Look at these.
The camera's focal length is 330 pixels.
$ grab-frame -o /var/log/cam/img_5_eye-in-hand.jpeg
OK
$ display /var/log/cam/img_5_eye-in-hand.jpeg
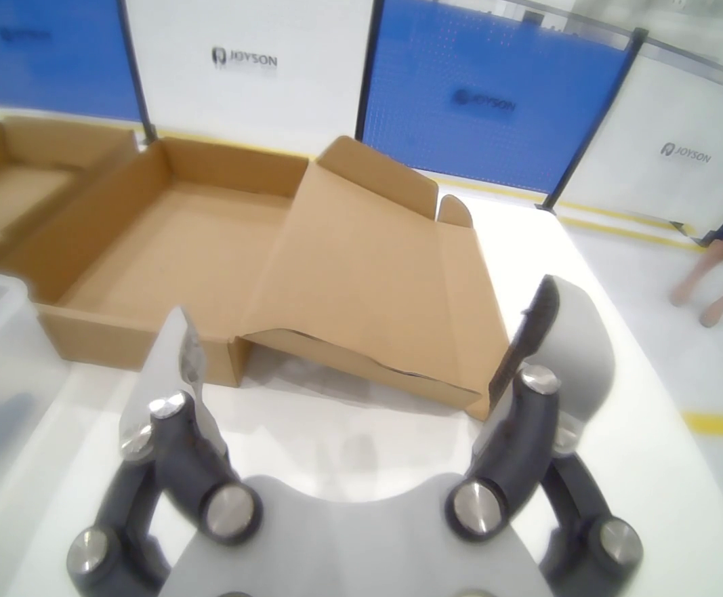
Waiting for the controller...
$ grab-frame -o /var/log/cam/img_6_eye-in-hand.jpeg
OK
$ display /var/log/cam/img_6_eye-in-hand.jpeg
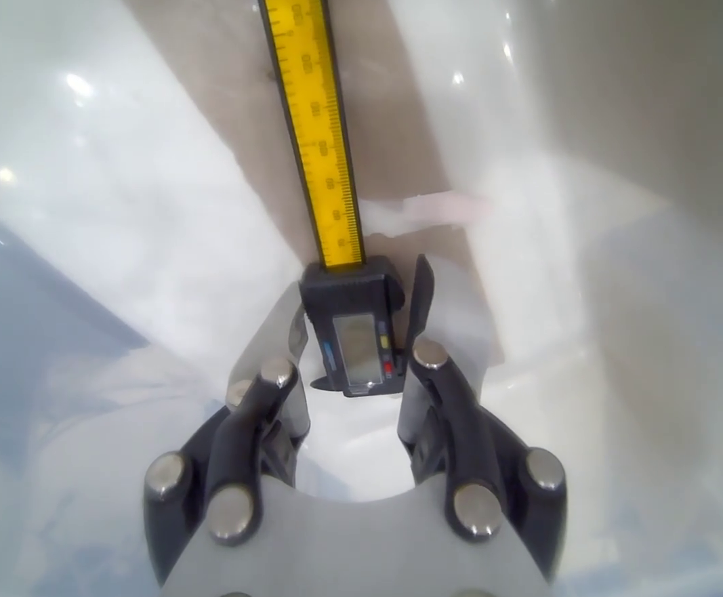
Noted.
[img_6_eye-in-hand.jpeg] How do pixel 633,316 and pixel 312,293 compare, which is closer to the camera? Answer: Pixel 312,293
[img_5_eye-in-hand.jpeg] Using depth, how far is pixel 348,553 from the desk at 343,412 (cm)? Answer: Approx. 23.4 cm
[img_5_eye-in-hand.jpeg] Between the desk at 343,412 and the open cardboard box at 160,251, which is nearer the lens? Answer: The desk
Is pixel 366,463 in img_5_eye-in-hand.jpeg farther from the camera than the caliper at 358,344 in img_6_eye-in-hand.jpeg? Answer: Yes
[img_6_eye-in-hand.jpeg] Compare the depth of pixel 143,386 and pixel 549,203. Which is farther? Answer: Pixel 143,386
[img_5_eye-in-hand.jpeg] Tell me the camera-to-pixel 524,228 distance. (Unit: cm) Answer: Approx. 54.8 cm
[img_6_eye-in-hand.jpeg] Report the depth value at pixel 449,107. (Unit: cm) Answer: Approx. 9.0 cm
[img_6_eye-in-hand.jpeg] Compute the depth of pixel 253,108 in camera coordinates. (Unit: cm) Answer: Approx. 8.8 cm
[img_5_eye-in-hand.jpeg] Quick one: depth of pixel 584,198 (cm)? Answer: Approx. 251.0 cm
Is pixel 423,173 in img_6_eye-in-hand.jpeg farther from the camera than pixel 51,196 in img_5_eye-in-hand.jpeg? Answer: No
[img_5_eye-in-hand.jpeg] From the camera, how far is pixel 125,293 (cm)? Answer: Approx. 33.2 cm
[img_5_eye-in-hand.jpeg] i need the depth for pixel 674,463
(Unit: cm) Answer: Approx. 29.3 cm
